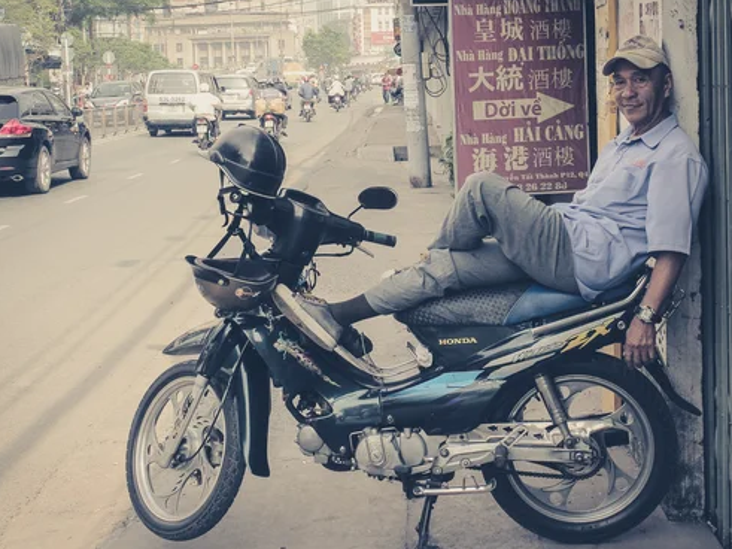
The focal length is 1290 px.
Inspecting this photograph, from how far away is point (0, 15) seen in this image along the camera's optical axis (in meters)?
52.3

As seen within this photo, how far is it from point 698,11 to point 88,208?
13.2 metres

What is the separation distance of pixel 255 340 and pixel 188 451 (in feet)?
1.73

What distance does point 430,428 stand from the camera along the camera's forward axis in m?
4.59

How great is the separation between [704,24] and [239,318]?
1.92 m

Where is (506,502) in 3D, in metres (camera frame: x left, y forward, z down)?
(-0.50, 4.62, 0.81)

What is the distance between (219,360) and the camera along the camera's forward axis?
4.67m

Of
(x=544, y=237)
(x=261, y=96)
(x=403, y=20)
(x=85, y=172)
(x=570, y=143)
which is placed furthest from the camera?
(x=261, y=96)

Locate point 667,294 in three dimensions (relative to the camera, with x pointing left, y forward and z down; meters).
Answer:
(-1.00, 4.30, 0.07)

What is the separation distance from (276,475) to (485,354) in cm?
146

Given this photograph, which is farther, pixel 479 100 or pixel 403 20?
pixel 403 20

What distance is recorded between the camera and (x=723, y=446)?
4409 millimetres

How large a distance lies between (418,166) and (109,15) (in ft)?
172

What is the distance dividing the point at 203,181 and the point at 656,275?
1663cm

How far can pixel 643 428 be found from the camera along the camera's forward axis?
4494mm

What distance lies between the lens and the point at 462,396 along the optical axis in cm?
451

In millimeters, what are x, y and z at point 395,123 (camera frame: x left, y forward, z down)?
(-895, 38846, -4543)

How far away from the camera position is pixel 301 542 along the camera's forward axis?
4798 millimetres

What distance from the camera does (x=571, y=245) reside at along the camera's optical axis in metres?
4.40

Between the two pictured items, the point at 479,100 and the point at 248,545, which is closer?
the point at 248,545

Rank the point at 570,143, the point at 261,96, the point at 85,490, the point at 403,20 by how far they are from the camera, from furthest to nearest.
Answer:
the point at 261,96 → the point at 403,20 → the point at 570,143 → the point at 85,490

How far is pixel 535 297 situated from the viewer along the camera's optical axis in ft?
14.7

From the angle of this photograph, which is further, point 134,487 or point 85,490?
point 85,490
